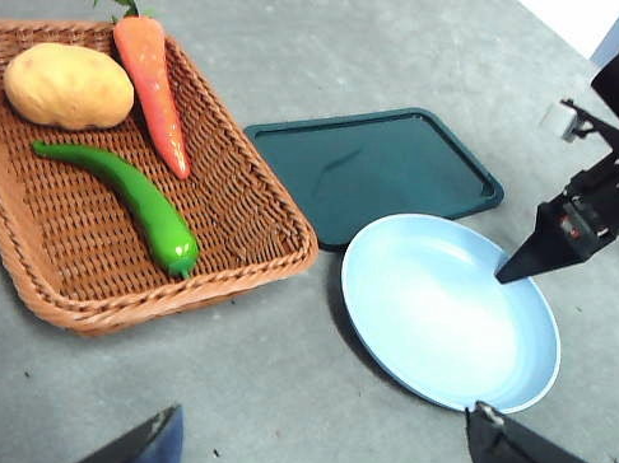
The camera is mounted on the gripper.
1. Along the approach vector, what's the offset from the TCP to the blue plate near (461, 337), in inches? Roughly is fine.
Around 13 inches forward.
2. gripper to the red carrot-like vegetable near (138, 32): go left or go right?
Left, I think.
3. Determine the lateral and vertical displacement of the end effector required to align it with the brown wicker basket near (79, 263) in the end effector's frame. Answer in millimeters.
Move the gripper 171 millimeters left and 41 millimeters down.
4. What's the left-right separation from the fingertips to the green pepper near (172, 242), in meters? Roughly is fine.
Best guess: 0.11 meters left.
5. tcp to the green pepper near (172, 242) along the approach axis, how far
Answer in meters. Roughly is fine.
Roughly 0.27 meters.
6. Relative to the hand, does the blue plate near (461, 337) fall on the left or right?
I'd say right.
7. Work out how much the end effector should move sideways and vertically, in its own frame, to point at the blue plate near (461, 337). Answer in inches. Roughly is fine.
Aligning the claw with the blue plate near (461, 337) in the gripper's own frame takes 5 inches right and 5 inches down.
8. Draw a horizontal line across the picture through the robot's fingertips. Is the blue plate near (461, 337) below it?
No.
